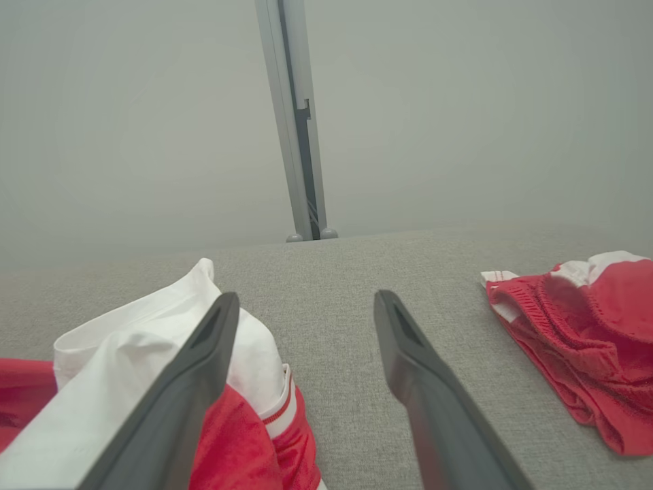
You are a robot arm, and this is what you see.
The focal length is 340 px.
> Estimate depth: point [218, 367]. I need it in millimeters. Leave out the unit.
79
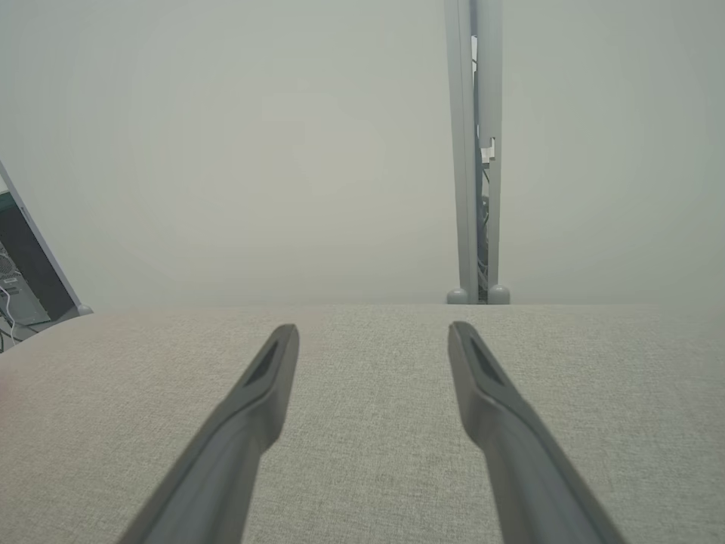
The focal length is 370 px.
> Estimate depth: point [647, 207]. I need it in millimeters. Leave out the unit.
579
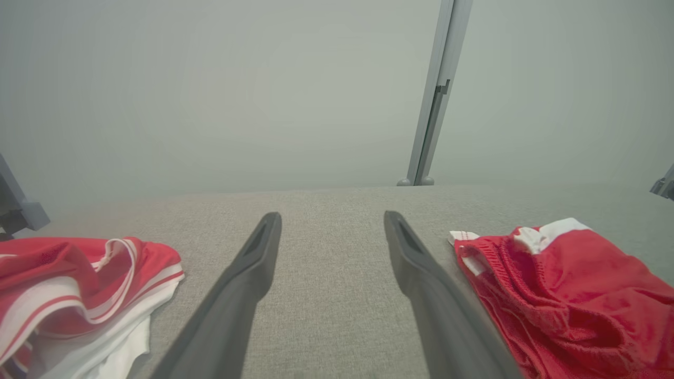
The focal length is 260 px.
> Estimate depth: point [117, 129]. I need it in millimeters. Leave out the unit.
548
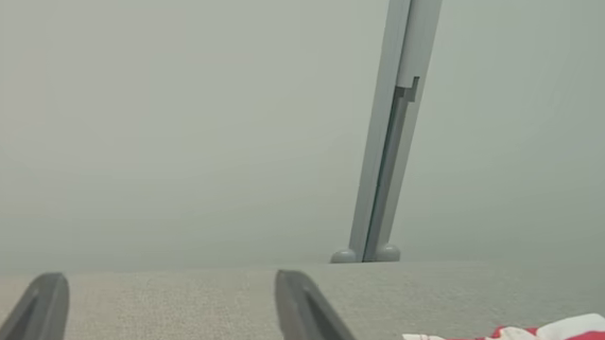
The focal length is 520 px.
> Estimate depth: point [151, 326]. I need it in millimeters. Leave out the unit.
384
